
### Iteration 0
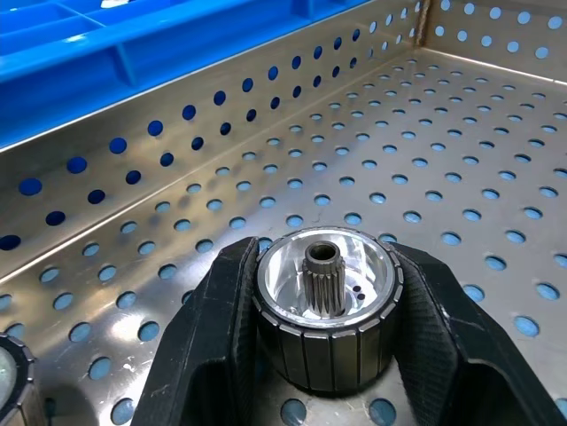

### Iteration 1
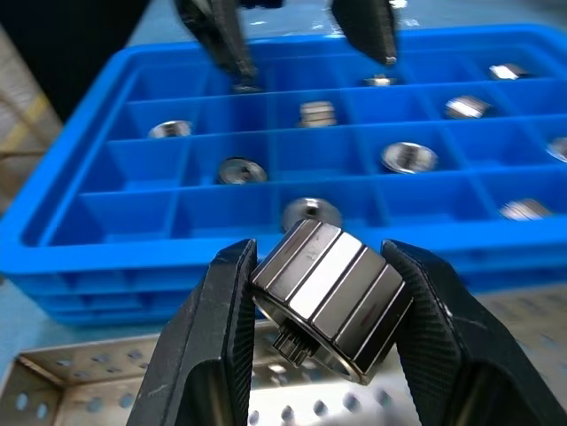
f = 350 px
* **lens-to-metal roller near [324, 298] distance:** 3.0 inches.
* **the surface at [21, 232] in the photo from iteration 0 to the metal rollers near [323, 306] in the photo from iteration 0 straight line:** 4.2 inches.
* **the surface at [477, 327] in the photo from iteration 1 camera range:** 2.5 inches.
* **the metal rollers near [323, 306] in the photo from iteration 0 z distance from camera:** 3.1 inches.
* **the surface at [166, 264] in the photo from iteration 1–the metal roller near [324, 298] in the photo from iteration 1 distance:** 3.2 inches.
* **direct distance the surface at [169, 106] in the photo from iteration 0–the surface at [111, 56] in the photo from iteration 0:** 1.0 inches.
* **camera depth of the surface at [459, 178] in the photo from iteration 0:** 5.9 inches.
